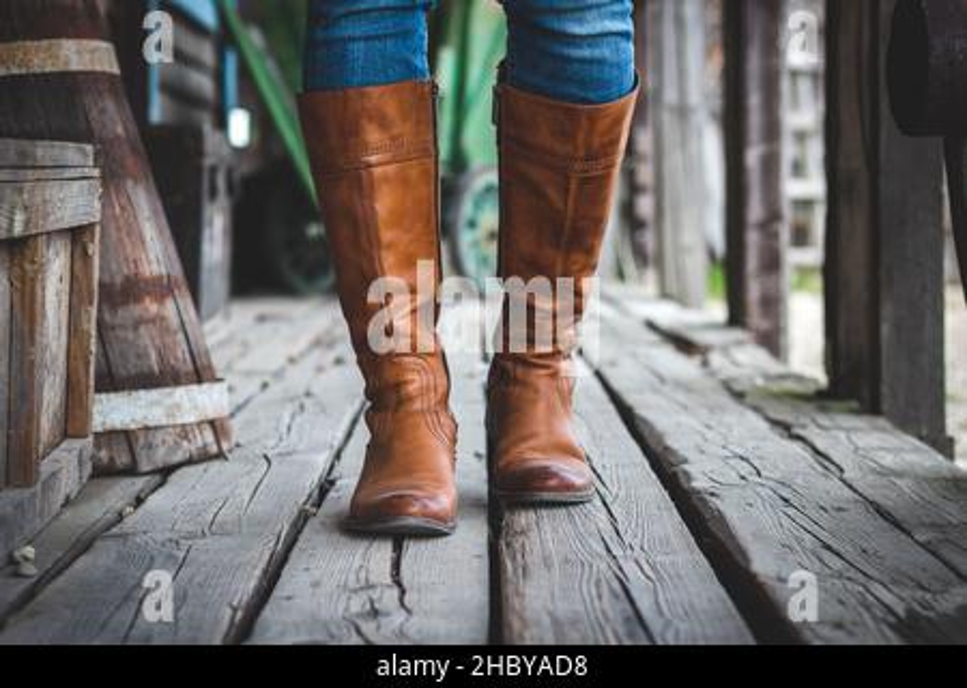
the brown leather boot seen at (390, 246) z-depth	1.81 m
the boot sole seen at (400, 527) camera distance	1.73 m
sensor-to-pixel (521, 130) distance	1.84 m
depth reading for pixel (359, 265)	1.81 m
